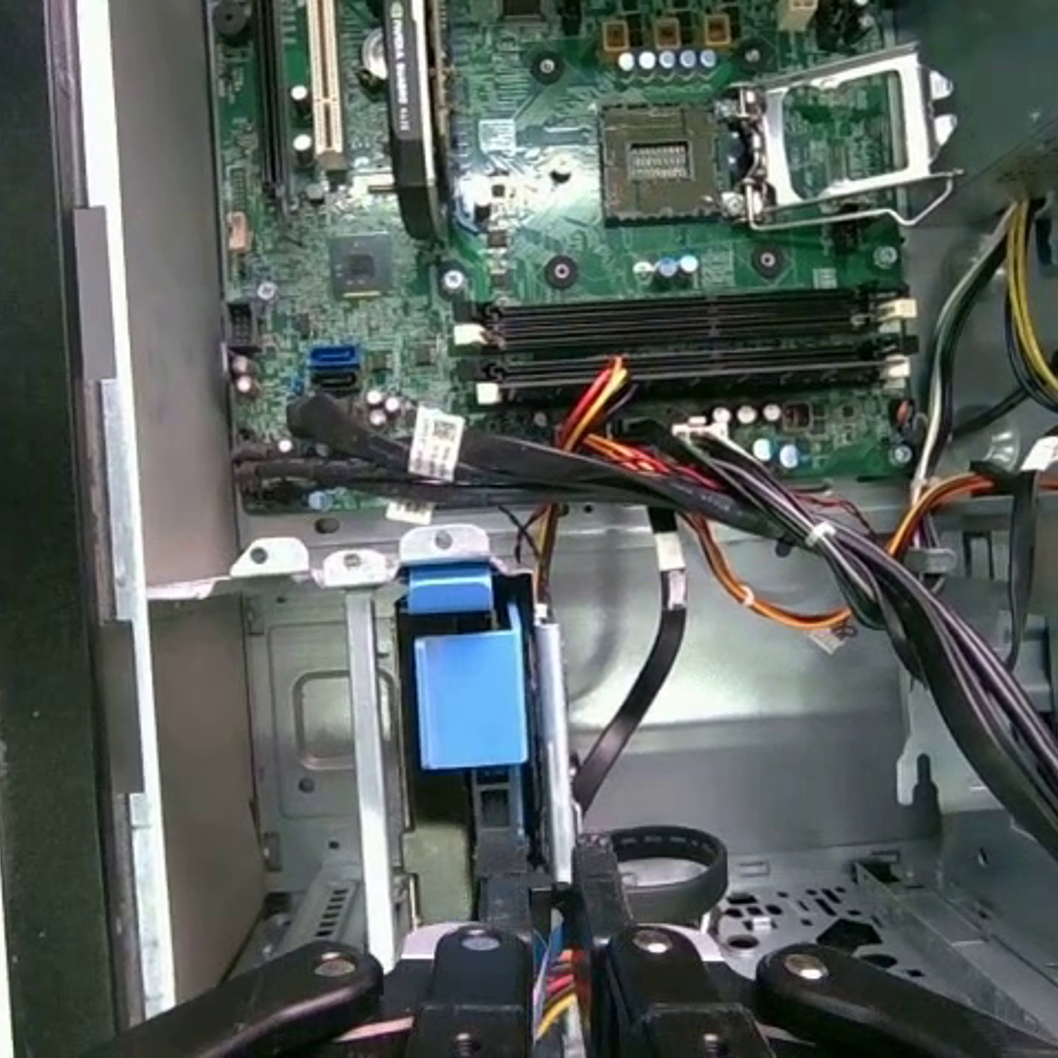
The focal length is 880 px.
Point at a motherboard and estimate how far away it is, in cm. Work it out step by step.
Position in the image: (609, 199)
Edge pixels: (221, 240), (900, 240)
Span in pixels = 900 - 221 = 679 px
Actual span ≈ 24.4 cm
Distance = focal length · actual span / span in pixels = 880 · 24.4 / 679 = 31.6 cm
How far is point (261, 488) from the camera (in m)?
0.304
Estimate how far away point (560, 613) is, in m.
0.329
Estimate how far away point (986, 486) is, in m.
0.285
